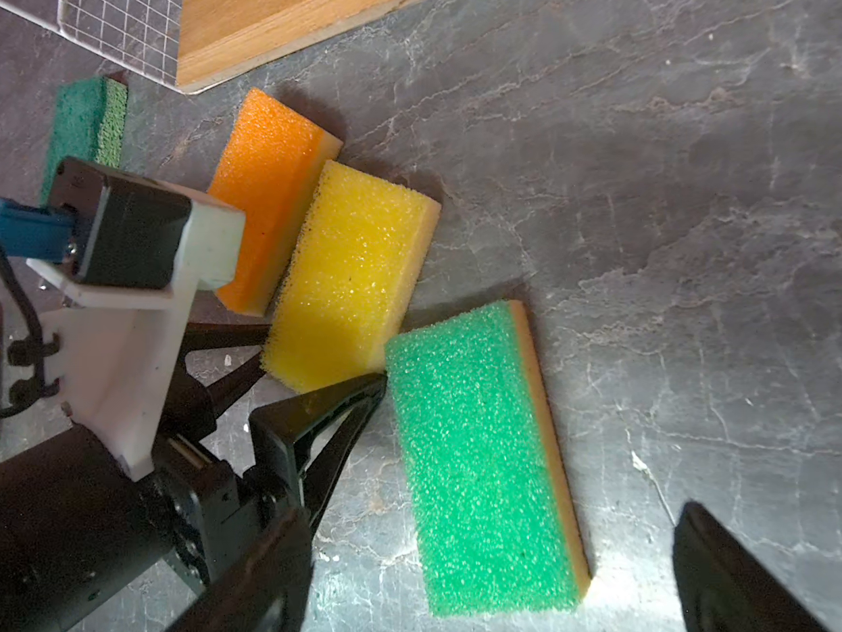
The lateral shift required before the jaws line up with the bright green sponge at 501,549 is 8 millimetres to the right.
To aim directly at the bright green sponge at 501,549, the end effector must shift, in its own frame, down.
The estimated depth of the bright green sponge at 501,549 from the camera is 187 millimetres.
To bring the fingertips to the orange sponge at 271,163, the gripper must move 124 millimetres to the left, 21 millimetres up and 208 millimetres forward.
